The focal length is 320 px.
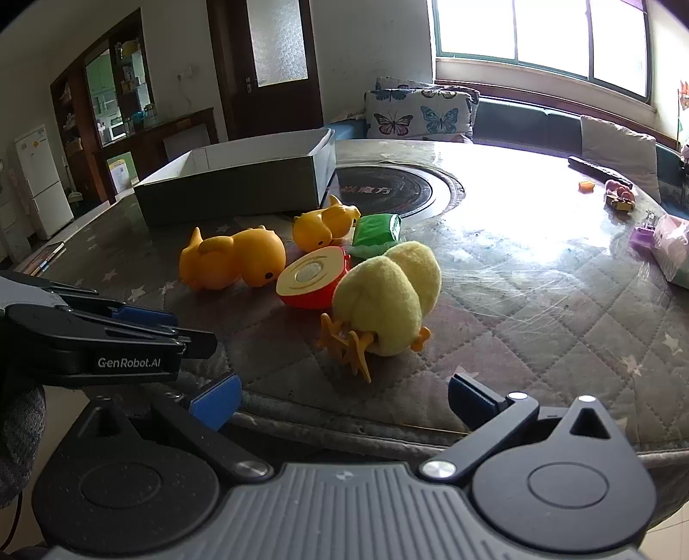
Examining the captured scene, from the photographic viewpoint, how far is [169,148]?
2.46 m

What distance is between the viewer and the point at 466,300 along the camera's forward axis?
22.3 centimetres

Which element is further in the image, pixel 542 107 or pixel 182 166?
pixel 542 107

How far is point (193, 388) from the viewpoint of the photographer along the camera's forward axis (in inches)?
7.22

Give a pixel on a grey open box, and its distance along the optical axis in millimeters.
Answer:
(241,181), 353 millimeters

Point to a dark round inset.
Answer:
(388, 189)

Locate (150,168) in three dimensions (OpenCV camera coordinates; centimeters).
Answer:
(-189.0, -126.3, 251.7)

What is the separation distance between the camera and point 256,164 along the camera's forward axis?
33.8 centimetres

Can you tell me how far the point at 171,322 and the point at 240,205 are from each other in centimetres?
22.9

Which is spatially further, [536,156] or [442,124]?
[442,124]

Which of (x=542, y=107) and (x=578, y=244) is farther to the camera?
(x=542, y=107)

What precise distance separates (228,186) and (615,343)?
16.70 inches

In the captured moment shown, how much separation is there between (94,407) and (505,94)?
249.4 centimetres

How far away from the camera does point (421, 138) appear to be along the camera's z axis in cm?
152.8

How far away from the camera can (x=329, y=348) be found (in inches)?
6.64

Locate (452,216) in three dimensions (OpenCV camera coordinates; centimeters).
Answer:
(12.1, -9.2, 33.5)

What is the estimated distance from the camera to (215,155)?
0.51 meters

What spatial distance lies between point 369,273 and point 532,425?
0.10m

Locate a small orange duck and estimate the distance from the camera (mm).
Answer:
(321, 224), 280 mm

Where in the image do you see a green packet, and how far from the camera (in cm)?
(377, 230), 26.0 cm

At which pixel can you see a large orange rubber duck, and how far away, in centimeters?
(233, 258), 24.1 centimeters

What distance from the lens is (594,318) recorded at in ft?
0.62

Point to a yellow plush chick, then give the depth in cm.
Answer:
(388, 297), 15.4 cm
